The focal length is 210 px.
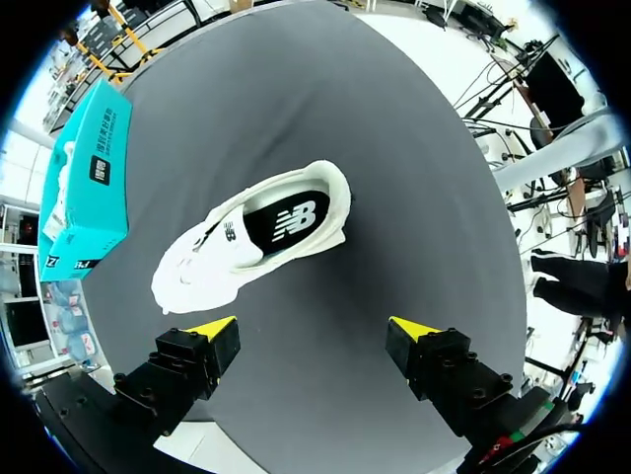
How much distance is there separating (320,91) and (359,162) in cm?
15.5

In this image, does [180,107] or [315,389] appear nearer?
[315,389]

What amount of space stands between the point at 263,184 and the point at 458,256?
0.295 metres

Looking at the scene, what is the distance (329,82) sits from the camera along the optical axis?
0.959 feet

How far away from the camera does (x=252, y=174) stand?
28.0cm

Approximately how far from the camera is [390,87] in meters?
0.291

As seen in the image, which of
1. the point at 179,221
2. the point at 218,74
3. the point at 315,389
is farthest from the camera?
the point at 218,74

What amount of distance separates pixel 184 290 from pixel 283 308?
0.425 feet

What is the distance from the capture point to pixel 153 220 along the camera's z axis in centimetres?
27.8

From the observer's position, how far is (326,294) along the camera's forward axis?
10.50 inches

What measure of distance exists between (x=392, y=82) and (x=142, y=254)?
559mm

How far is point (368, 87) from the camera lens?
0.954 ft

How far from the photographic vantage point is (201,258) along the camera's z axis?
0.603 feet

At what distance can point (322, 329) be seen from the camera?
0.864ft

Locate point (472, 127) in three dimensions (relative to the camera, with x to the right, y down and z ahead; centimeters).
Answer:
(91.1, -65.4, 79.9)

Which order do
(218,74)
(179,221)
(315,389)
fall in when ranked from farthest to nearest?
(218,74) > (179,221) > (315,389)

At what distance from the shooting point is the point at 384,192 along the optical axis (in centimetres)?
27.5

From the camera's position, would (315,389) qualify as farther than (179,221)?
No

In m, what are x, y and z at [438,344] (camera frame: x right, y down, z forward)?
(0.049, 0.040, 0.064)

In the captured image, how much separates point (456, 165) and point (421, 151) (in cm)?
7.4

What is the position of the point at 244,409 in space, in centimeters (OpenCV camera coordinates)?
(-11.8, 28.2, 25.3)

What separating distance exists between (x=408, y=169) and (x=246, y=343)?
0.348m

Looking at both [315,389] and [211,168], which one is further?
[211,168]
